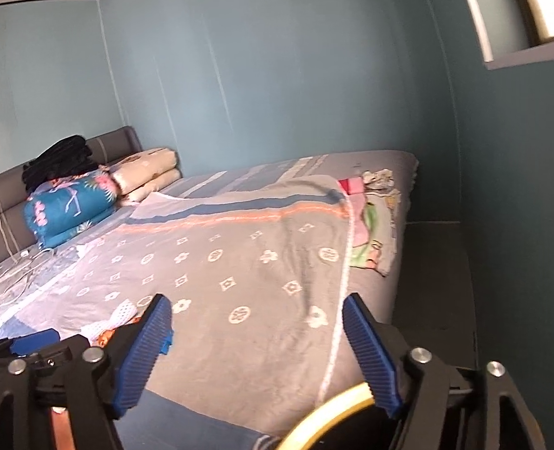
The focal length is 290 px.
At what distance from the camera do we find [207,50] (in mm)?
1734

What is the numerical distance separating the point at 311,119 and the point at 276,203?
95.0cm

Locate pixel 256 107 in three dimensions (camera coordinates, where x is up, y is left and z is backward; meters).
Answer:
(0.789, 0.131, -1.796)

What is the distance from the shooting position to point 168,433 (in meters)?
0.296

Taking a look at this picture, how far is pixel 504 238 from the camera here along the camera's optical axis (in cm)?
61.4

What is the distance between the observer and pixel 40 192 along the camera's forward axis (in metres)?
1.288

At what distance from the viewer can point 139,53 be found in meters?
1.987

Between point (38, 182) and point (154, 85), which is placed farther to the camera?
point (154, 85)

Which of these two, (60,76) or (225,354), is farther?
(60,76)

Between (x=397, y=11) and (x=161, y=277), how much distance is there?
1.693 meters

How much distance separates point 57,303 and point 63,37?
2602mm

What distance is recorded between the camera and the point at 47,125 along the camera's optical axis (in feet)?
5.669

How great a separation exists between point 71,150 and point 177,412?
1.851 meters

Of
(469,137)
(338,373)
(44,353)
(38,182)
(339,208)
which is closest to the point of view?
(44,353)

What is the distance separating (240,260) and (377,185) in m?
0.533

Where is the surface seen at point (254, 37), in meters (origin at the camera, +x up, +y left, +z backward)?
(1.209, 0.125, -1.557)

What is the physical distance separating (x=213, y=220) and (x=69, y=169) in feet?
4.173

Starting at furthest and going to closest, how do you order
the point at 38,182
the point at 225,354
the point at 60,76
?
the point at 60,76 → the point at 38,182 → the point at 225,354

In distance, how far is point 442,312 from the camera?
96.0cm

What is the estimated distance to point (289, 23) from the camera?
1426 millimetres

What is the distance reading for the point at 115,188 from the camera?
169.6 centimetres

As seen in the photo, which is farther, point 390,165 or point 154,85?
point 154,85

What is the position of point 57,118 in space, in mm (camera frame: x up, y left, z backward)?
(932, 1891, -1814)
